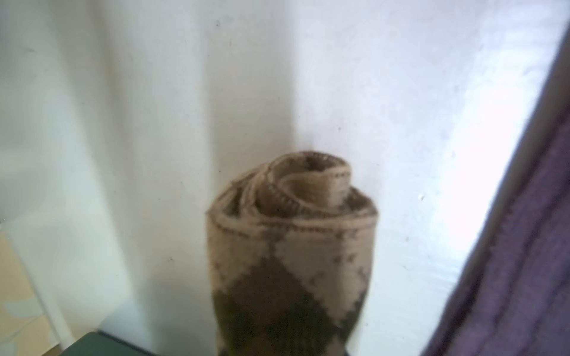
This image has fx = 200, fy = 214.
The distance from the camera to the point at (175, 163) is 0.125m.
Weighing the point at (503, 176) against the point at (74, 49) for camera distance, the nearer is the point at (503, 176).
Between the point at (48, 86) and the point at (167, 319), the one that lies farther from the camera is the point at (167, 319).
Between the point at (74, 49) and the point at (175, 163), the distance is 0.100m.
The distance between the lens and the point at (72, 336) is 0.342m.
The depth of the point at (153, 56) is 0.109m.
